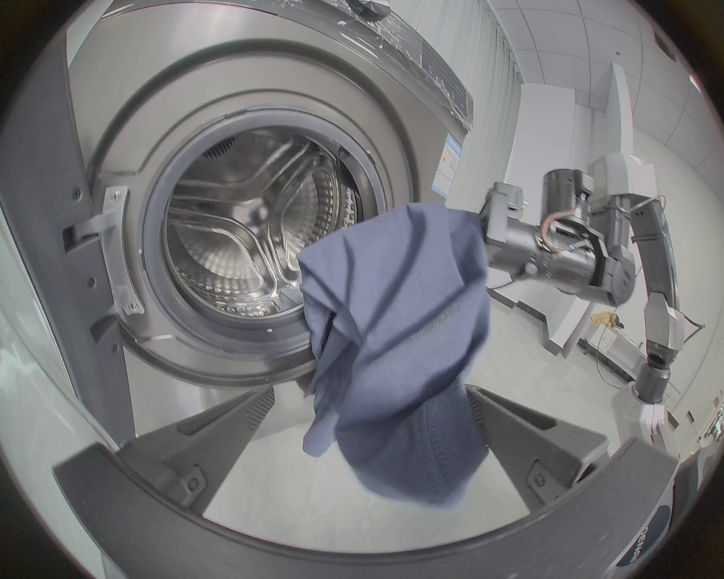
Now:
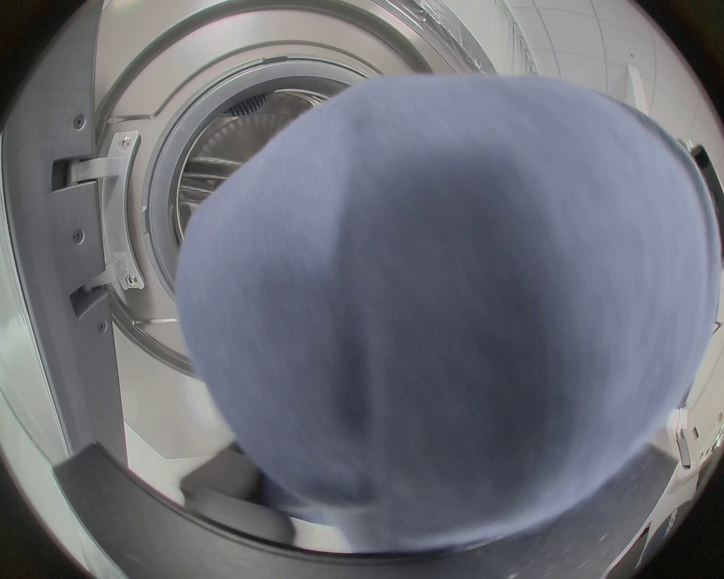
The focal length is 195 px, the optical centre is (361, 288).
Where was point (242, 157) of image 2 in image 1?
[220, 178]
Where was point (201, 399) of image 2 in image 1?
[196, 402]
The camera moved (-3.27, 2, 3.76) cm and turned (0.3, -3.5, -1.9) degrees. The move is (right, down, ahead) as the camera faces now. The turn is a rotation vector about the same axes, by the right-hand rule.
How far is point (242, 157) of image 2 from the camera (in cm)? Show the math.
Same point in image 1: (220, 178)
Lens distortion: too large to triangulate
Depth by eye ≈ 31.3 cm
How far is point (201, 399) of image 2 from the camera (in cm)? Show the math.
Same point in image 1: (196, 402)
Lens distortion: too large to triangulate
Depth by eye ≈ 19.2 cm
